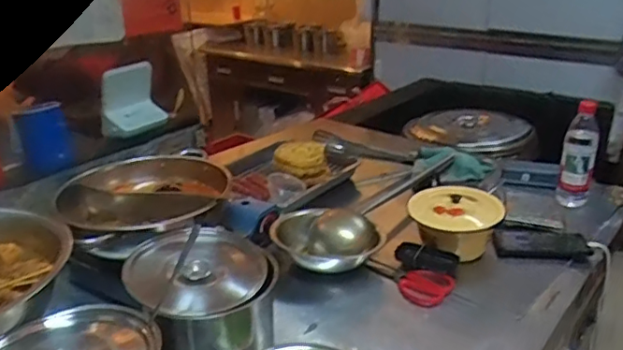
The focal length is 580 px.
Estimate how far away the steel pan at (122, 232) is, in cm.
103.5
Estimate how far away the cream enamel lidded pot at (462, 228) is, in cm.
107.7
